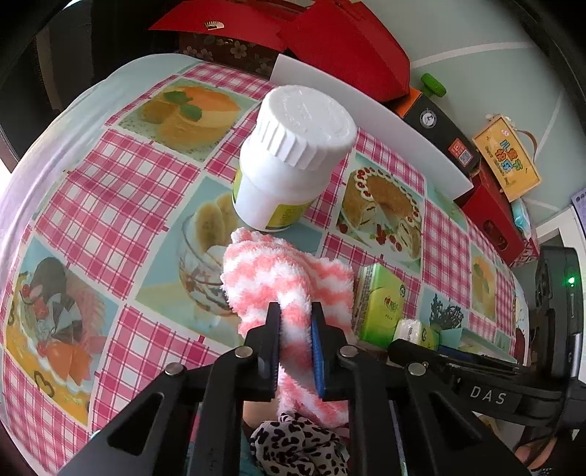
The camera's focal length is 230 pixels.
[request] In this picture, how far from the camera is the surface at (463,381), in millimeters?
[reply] Looks like 75 millimeters.
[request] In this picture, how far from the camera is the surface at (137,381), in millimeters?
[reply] Looks like 107 millimeters.
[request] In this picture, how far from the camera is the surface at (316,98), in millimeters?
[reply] Looks like 98 millimeters.
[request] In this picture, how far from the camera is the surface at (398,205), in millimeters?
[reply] Looks like 240 millimeters.
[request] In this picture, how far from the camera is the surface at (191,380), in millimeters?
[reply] Looks like 62 millimeters.
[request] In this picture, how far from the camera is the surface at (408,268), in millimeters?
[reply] Looks like 215 millimeters.
